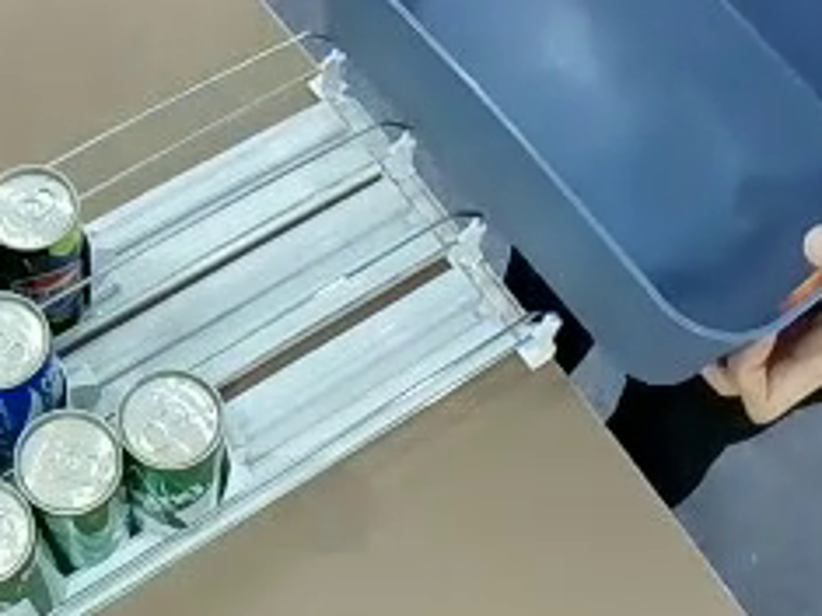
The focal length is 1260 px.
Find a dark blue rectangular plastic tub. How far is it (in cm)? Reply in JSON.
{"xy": [648, 64], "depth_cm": 60.5}
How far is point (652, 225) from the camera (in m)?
0.576
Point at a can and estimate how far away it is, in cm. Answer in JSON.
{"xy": [64, 460], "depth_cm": 58.4}
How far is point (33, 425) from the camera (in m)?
0.591
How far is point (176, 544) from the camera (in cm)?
70.6
